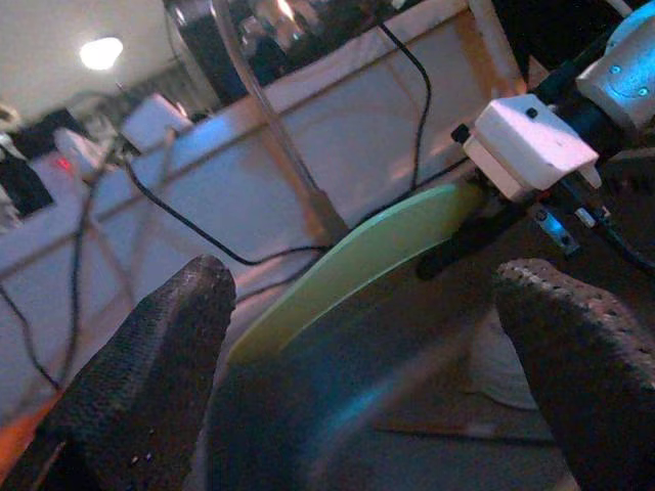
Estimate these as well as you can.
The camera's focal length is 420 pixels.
Looking at this photo, what's the depth of the point at column 369, row 53?
Options: 0.558 m | 0.324 m | 0.960 m
0.558 m
Where along the depth axis is the point at column 255, row 172, counting from the camera?
Options: 0.284 m | 0.545 m | 1.045 m | 0.148 m
0.545 m
Which is nearer to us in this shot, the point at column 585, row 376 or the point at column 320, row 248?
Options: the point at column 320, row 248 | the point at column 585, row 376
the point at column 585, row 376
At what distance from the camera does the point at column 596, row 292 appear?
Options: 0.077 m | 0.036 m | 0.113 m | 0.053 m
0.077 m
